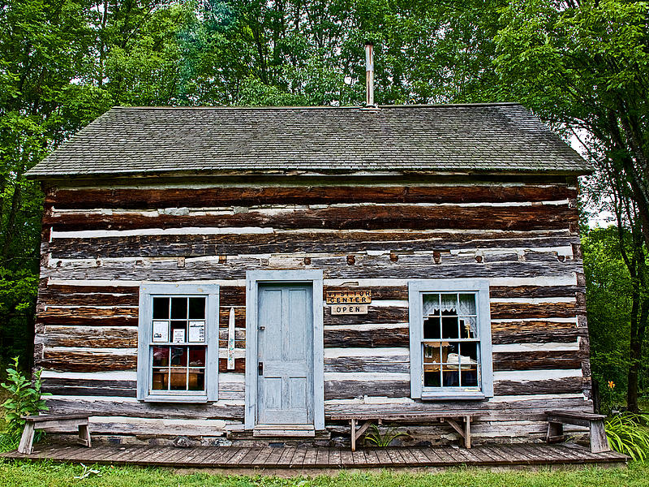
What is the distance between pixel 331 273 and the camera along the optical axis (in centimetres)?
755

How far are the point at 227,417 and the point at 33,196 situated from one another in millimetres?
13415

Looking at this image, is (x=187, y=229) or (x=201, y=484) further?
(x=187, y=229)

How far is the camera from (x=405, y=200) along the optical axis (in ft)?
25.4

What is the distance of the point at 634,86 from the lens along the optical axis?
960 cm

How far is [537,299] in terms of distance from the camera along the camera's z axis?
7.50 m

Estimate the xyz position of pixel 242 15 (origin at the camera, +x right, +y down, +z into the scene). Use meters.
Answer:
(-3.26, -9.12, 19.74)

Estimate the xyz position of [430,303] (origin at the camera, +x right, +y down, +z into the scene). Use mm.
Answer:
(1635, 920, 7545)

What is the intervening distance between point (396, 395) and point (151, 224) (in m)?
4.62

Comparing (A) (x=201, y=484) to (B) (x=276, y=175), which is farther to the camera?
(B) (x=276, y=175)

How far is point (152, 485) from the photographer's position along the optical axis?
223 inches

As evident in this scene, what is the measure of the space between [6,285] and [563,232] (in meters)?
14.9

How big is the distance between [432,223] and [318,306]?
7.23 feet

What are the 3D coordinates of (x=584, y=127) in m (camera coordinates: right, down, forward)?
(6.86, -3.07, 12.82)

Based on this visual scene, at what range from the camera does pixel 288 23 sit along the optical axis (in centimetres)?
2094

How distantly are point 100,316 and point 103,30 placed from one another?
1442 cm

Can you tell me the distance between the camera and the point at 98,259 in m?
7.79

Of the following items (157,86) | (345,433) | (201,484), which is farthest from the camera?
(157,86)

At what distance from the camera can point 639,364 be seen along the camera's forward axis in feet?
53.0

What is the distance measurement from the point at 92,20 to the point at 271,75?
23.1 feet

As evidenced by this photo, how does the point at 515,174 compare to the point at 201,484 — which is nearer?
the point at 201,484

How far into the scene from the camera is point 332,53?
66.9 ft

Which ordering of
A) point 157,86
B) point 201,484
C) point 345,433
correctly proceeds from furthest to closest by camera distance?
point 157,86
point 345,433
point 201,484
